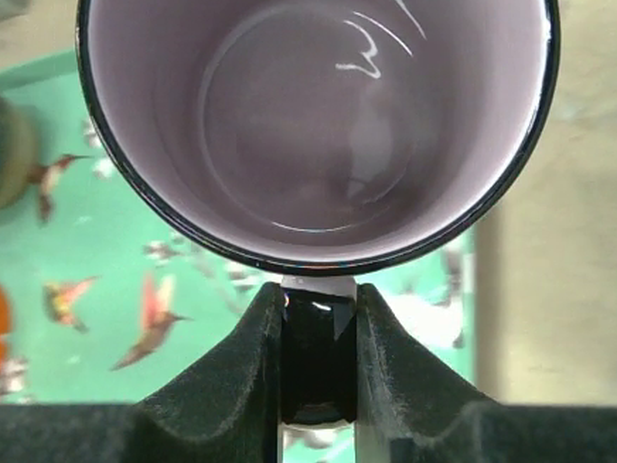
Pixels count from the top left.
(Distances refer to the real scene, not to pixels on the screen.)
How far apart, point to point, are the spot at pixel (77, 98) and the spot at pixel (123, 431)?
0.497 m
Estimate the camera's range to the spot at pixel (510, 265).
0.301 m
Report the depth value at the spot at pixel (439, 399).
0.078 m
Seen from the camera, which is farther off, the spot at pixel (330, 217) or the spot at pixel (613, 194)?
the spot at pixel (613, 194)
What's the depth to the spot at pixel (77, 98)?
0.490 m
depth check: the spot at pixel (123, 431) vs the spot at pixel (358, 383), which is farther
the spot at pixel (358, 383)
